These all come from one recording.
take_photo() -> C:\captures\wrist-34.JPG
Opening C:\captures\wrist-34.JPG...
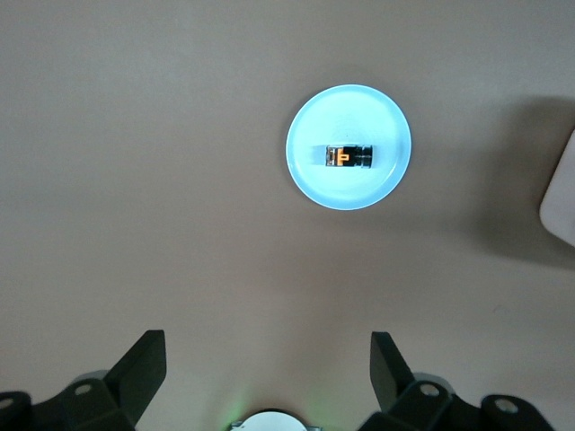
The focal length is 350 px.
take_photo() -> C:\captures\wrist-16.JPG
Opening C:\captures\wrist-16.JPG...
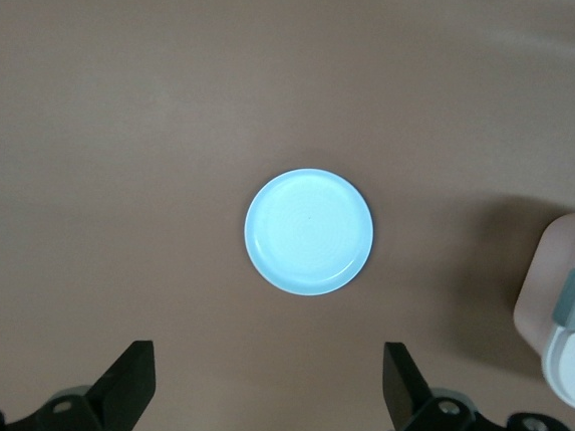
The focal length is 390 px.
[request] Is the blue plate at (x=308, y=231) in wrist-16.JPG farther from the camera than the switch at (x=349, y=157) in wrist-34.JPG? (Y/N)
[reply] Y
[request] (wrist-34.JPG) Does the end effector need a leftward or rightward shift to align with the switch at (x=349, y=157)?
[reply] right
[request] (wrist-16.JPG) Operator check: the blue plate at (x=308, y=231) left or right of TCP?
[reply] right
